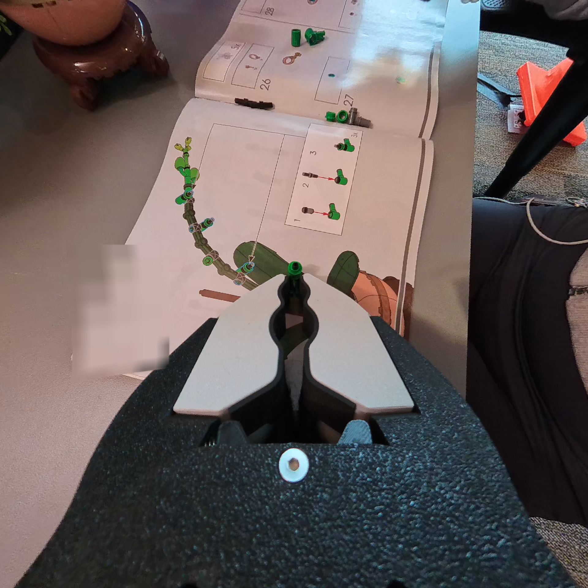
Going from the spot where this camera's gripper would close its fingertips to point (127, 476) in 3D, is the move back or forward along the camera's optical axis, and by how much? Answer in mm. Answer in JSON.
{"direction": "back", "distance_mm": 92}

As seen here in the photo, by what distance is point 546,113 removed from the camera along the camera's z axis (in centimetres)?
31.7

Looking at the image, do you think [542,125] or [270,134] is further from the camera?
[542,125]

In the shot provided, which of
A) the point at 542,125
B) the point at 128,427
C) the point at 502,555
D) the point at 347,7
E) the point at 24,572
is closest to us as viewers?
the point at 502,555

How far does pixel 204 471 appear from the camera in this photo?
0.049 m

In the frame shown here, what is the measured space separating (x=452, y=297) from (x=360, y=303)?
0.054 metres

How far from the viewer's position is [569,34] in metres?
0.225

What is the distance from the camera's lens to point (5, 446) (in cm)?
12.6

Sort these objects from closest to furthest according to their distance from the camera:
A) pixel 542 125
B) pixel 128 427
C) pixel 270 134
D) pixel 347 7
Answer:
pixel 128 427 < pixel 270 134 < pixel 347 7 < pixel 542 125

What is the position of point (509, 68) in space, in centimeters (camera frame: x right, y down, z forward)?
(100.2, -104.6, 114.5)

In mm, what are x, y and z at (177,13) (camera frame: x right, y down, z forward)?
(-101, -243, 214)

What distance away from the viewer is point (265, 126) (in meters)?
0.180

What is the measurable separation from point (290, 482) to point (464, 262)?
15.8cm

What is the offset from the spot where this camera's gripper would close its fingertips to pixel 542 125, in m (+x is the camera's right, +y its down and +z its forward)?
(0.329, -0.214, 0.182)

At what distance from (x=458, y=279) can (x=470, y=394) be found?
0.166m

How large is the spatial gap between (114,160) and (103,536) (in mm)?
210

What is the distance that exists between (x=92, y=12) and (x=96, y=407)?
22.7cm

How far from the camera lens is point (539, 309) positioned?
219 mm

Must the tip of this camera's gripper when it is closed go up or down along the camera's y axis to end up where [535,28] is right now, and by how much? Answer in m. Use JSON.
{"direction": "up", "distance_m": 0.234}

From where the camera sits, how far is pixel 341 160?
17.1 centimetres

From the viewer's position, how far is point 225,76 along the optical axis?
189 mm

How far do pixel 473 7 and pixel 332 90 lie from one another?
0.159 metres

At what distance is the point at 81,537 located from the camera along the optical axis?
4.4cm

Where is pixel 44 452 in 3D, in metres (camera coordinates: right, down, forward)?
(-0.127, 0.080, 0.125)

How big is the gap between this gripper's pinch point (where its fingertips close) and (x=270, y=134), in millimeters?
112

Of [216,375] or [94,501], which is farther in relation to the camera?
[216,375]

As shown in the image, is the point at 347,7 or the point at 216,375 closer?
the point at 216,375
